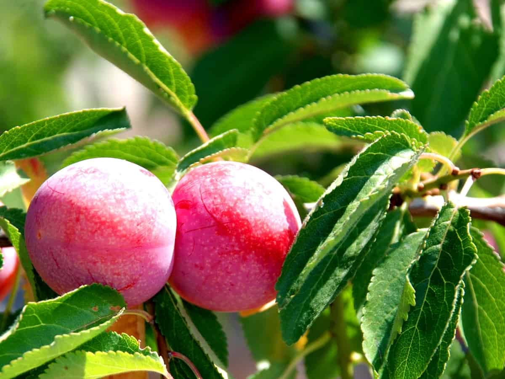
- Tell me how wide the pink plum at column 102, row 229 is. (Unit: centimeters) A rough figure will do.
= 4
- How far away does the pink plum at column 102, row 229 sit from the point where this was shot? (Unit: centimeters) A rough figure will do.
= 29
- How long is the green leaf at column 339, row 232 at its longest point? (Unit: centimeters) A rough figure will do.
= 7
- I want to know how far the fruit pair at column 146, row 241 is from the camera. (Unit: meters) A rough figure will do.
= 0.30
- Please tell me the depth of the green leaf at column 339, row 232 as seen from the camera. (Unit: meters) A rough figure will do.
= 0.28
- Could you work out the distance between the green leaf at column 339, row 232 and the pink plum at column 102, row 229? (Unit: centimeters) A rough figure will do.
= 7
